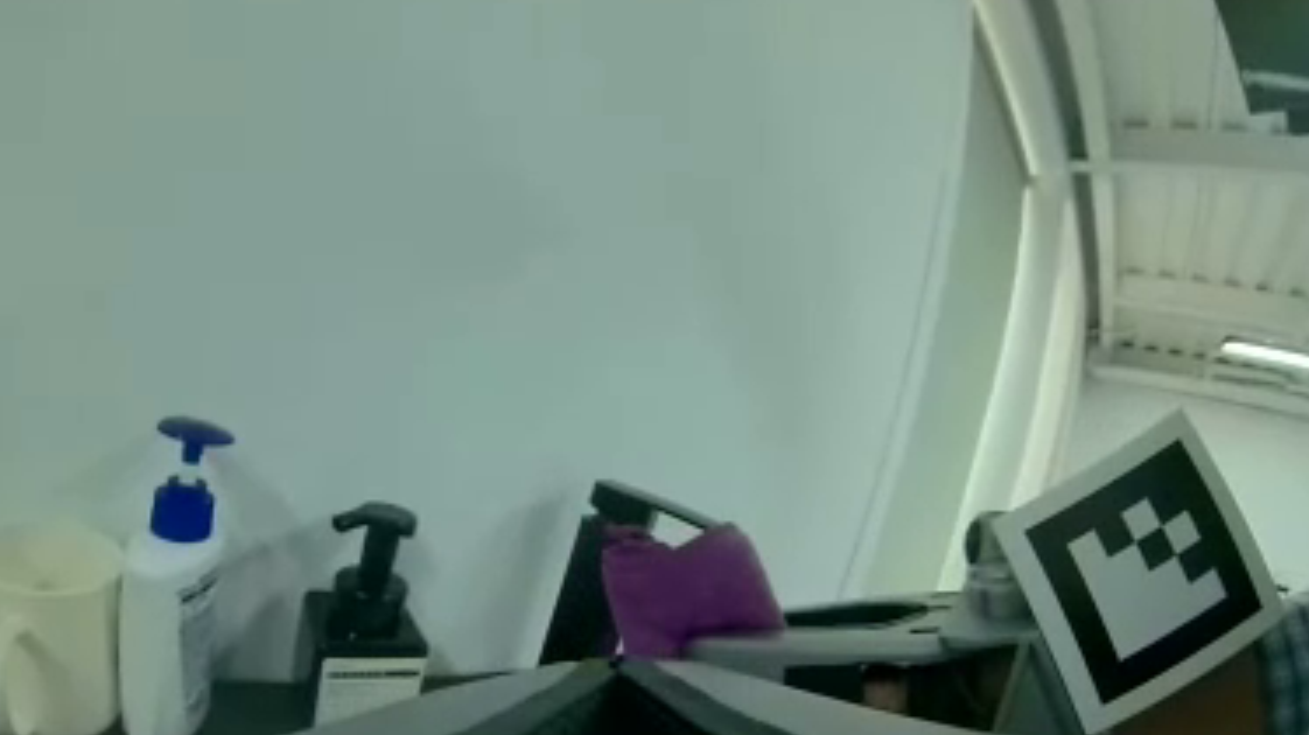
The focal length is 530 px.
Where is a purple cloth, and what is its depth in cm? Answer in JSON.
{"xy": [687, 593], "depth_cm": 20.4}
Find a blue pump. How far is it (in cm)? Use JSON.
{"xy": [180, 505], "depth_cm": 22.7}
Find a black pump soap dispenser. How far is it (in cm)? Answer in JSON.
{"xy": [358, 635], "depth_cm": 30.9}
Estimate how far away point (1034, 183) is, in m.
2.049
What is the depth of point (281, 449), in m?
0.302
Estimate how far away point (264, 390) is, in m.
0.289
